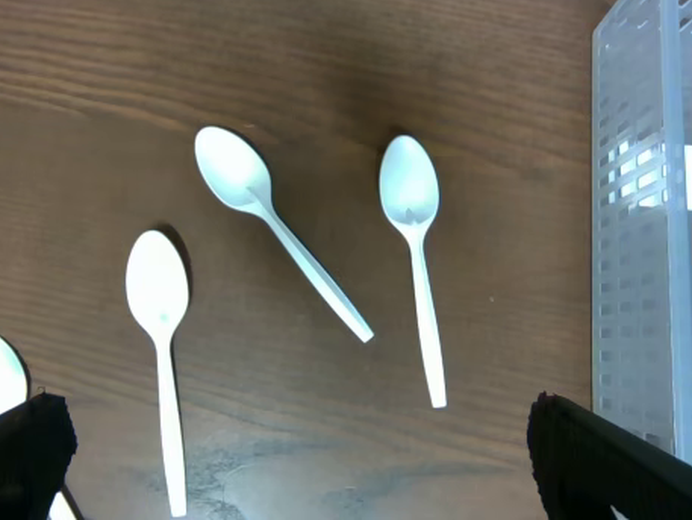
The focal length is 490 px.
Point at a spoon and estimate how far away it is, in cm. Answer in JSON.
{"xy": [406, 178], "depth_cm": 31.3}
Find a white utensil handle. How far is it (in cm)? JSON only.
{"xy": [430, 343], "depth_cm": 30.4}
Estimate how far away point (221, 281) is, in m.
0.31
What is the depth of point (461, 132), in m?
0.33
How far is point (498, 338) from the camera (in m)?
0.30
